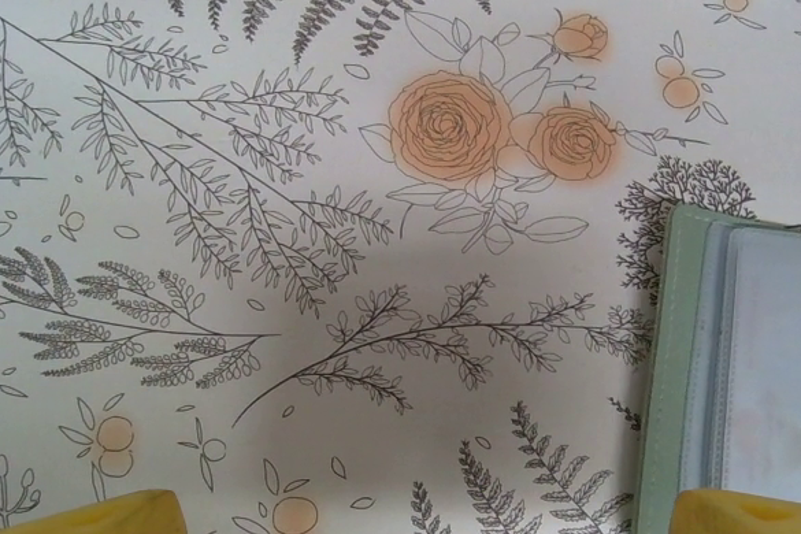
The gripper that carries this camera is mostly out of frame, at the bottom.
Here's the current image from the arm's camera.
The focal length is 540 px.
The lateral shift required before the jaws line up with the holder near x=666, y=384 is 6.6 cm to the right.
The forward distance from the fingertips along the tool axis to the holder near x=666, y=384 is 6.5 cm.
